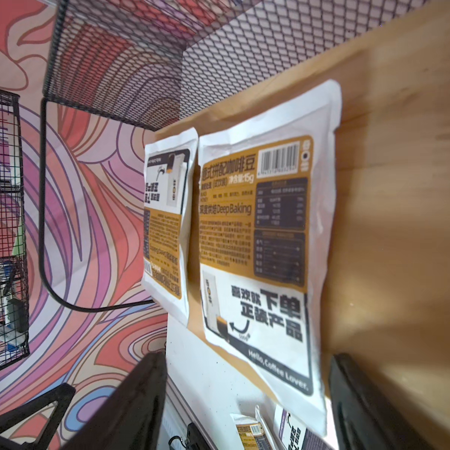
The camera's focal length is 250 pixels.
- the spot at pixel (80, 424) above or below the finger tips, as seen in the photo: below
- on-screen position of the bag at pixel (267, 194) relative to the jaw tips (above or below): above
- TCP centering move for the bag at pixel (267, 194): right by 0.5 cm; up by 5.0 cm
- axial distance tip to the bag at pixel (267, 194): 4.0 cm
